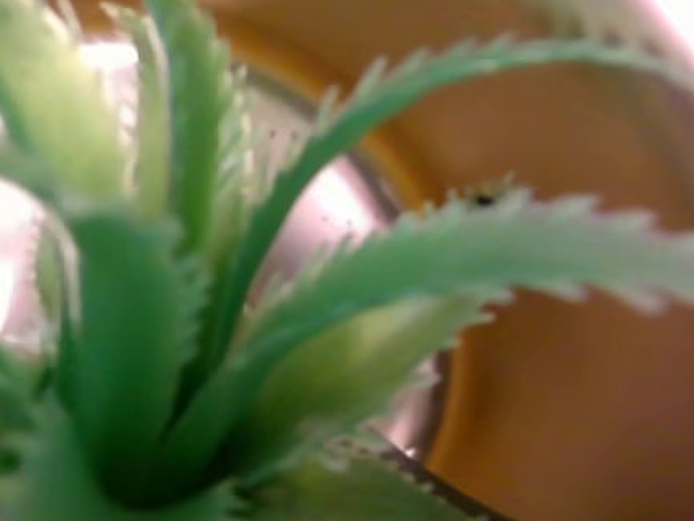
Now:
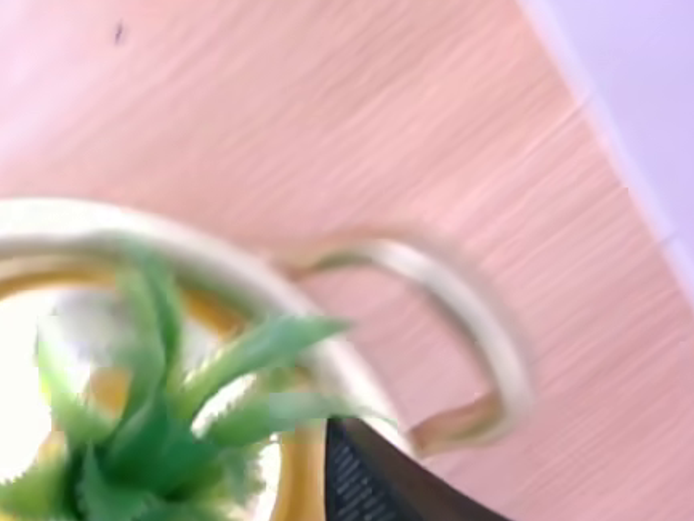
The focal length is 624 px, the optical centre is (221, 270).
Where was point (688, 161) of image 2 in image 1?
out of view
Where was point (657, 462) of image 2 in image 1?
out of view
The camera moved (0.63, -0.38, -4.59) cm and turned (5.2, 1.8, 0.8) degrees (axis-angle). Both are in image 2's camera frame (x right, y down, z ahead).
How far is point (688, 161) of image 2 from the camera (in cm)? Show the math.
In image 1: out of view, so can't triangulate
Depth ≈ 16.3 cm
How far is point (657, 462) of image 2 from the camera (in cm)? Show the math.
In image 1: out of view, so can't triangulate
Depth ≈ 17.9 cm
